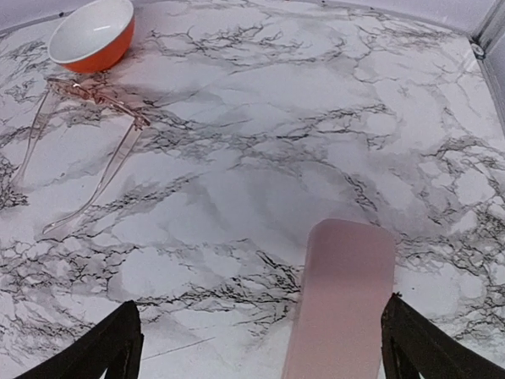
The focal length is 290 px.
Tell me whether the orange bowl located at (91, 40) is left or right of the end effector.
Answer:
left
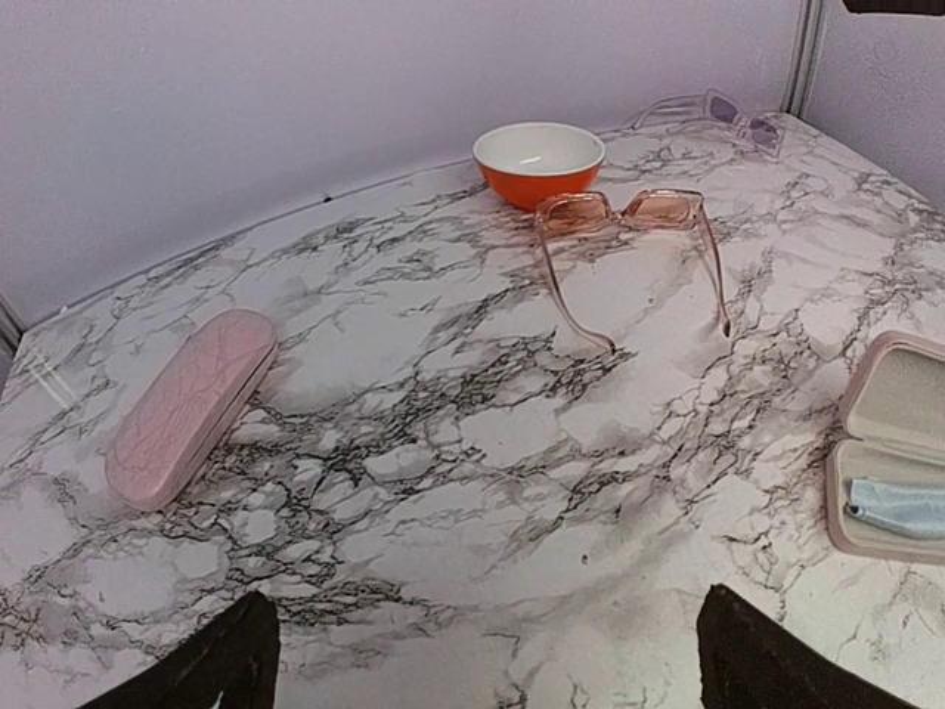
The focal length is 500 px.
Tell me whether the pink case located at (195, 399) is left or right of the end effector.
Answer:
left
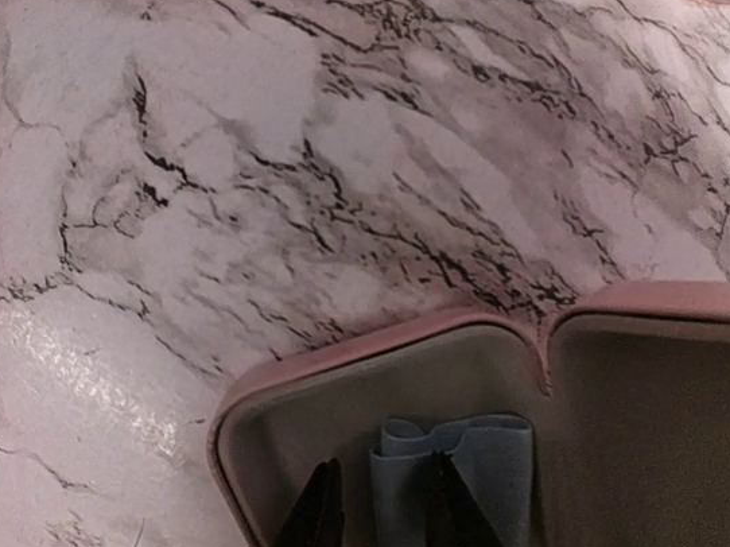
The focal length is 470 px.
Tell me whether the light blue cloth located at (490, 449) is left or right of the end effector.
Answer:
right
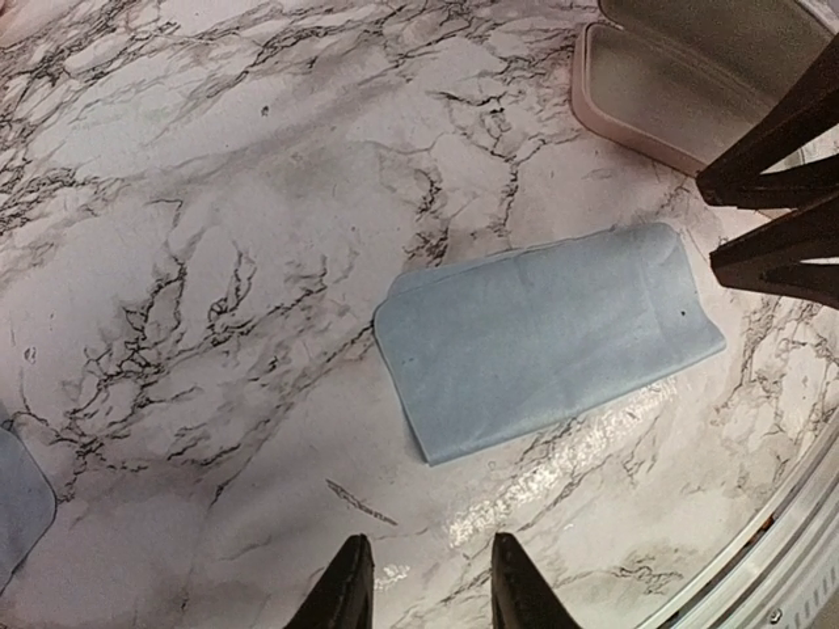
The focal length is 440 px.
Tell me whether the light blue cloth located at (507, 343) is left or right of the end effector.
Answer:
right
